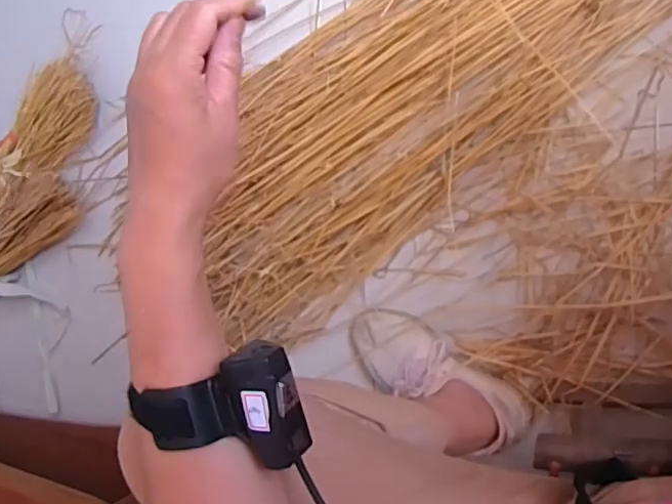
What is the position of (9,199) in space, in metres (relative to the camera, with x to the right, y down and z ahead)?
(-0.502, -0.053, 0.873)

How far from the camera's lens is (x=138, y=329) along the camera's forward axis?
337 mm

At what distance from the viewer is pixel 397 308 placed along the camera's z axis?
0.782 m

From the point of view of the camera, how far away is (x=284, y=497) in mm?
375

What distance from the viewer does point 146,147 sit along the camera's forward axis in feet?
1.043

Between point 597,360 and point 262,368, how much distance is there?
0.489 metres

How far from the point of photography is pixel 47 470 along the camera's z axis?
3.120ft

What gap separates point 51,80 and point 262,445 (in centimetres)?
75.9

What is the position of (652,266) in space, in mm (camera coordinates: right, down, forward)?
(353, 27, 651)

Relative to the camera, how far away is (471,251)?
0.724 m

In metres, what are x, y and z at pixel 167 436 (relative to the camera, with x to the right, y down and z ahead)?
(-0.096, 0.105, 0.336)

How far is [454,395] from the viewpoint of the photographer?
65.9 centimetres

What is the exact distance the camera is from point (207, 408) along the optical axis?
34.2 cm

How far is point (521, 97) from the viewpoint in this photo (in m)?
0.677
